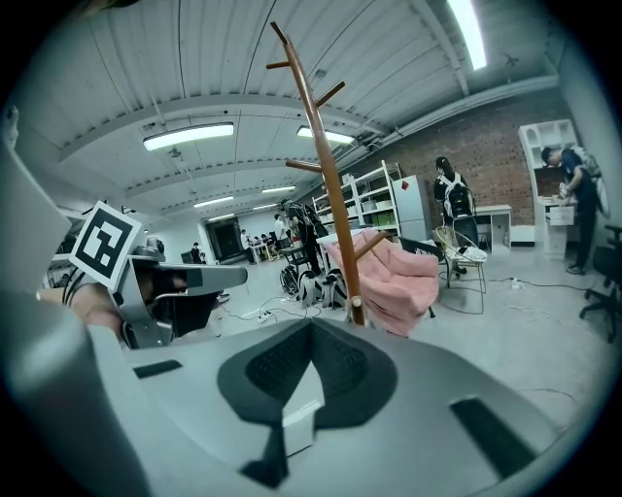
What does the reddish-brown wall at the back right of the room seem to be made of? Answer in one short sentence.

It seems to be made of brick.

Distance between the rack located at [326, 166] and the spot at pixel [374, 196] please

364 centimeters

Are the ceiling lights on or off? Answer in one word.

On

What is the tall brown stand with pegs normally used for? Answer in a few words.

Hanging coats and clothes

